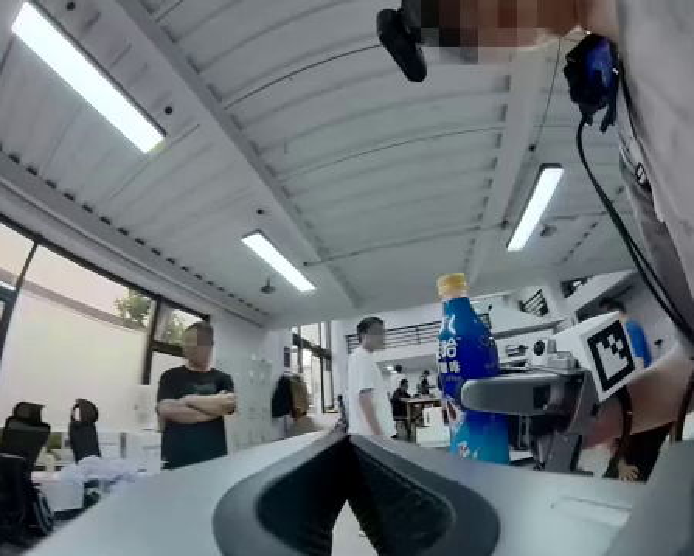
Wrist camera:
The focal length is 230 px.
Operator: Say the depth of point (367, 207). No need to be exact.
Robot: Approximately 234 centimeters
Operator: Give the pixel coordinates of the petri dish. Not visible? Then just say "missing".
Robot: missing
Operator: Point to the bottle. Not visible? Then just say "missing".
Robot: (466, 371)
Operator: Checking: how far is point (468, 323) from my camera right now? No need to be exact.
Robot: Approximately 21 centimeters
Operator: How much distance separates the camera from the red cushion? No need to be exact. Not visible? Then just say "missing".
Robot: missing
